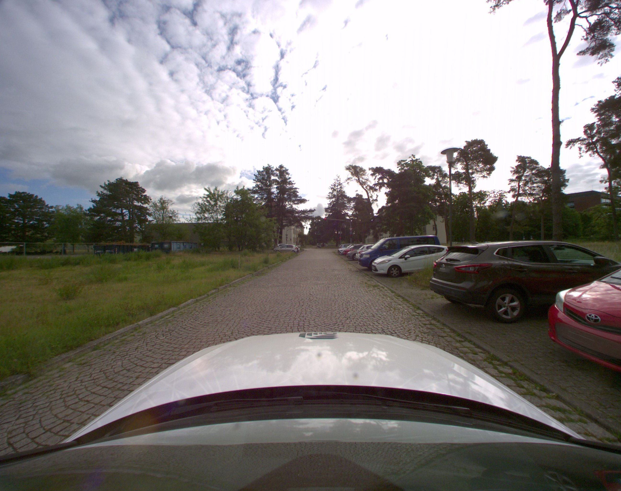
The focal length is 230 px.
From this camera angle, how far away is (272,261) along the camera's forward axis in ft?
61.2

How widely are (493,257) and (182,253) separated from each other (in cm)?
3041

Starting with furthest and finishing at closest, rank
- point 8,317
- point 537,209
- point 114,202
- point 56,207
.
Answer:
point 56,207
point 114,202
point 537,209
point 8,317

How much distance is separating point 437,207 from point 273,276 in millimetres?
69351

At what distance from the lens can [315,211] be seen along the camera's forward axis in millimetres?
58488

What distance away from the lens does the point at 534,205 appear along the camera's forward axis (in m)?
56.1

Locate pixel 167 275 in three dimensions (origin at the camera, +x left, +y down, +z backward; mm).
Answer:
(7126, 1491, -11208)

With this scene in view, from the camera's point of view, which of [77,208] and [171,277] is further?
[77,208]

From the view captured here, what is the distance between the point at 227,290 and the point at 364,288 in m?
4.97

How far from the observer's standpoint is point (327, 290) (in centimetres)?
761

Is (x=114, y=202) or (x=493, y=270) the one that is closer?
(x=493, y=270)

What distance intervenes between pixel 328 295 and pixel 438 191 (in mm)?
75988

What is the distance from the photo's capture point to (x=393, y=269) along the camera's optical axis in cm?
1101

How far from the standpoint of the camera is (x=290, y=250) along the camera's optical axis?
36.7 m

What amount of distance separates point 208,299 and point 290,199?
53.7 metres

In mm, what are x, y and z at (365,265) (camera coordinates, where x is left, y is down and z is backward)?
(-2966, 1228, -13550)

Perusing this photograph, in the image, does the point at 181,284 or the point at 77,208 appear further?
the point at 77,208

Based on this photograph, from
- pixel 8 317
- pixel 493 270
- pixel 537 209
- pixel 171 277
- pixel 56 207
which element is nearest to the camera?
pixel 493 270

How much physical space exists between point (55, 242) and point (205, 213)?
5635 centimetres

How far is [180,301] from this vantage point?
6249mm

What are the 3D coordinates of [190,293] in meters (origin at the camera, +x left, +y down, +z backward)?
(3.84, 1.50, -7.17)

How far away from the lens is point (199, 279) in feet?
32.7

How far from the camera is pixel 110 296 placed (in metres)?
7.28
